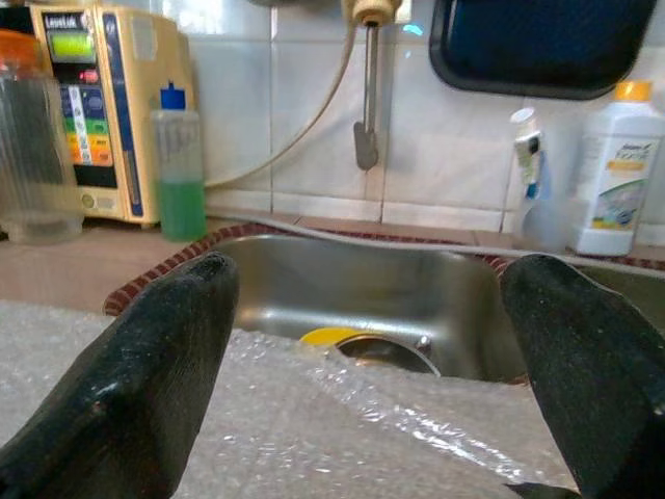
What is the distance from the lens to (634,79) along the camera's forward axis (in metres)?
0.56

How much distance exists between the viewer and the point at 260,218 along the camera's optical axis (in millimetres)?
667

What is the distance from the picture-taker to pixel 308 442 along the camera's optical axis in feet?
0.72

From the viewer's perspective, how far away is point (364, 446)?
218mm

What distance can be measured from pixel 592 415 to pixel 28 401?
0.29 m

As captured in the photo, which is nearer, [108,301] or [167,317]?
[167,317]

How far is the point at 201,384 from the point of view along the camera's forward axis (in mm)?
77

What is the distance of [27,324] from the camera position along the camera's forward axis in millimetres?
326

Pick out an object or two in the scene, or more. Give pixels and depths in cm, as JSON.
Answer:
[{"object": "cream appliance", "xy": [99, 109], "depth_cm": 53.7}]

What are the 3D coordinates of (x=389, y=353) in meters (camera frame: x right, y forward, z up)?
(0.069, 0.497, -0.134)

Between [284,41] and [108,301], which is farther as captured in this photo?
[284,41]

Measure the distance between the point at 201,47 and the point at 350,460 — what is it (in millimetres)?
665

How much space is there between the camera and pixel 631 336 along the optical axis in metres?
0.07

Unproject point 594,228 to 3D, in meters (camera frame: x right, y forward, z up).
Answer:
(0.360, 0.563, 0.019)

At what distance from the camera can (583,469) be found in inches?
2.85

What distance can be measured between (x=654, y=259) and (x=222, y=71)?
0.71 metres

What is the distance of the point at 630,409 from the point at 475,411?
207 millimetres
